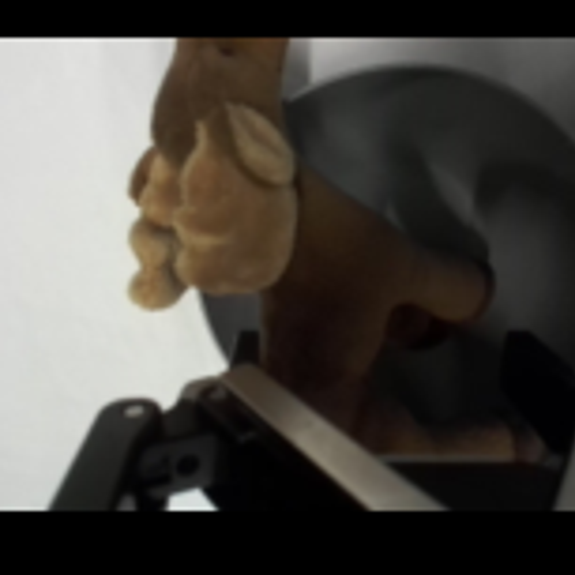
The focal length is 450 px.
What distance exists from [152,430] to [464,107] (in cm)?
17.0

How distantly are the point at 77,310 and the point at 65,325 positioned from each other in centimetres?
1.6

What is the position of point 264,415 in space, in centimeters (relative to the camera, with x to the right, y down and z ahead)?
(-0.5, 2.7, 9.5)

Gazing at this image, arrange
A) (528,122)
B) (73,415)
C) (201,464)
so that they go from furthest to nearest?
(73,415) → (528,122) → (201,464)

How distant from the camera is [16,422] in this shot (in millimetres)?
356

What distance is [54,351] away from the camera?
1.061 feet

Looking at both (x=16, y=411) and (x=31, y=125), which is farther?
(x=16, y=411)

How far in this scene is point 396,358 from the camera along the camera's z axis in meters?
0.251

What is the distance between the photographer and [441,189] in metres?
0.228

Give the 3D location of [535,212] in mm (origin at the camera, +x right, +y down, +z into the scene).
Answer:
(114, -35, 207)

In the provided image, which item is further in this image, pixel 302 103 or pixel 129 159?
pixel 129 159

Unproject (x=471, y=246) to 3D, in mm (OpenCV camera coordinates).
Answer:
(95, -21, 234)

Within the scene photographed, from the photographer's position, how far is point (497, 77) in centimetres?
20.9

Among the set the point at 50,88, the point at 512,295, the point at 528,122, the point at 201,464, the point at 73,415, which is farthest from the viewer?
the point at 73,415

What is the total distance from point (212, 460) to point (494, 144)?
0.178 metres

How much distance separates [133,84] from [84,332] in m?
0.166

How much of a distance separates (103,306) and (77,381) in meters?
0.068

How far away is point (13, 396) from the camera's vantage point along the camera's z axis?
346 millimetres

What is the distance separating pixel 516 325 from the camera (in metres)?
0.222

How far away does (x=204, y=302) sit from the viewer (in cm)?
21.8

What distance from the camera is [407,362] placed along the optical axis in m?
0.248

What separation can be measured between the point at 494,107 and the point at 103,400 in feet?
0.995

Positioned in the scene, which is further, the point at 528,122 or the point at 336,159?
the point at 336,159
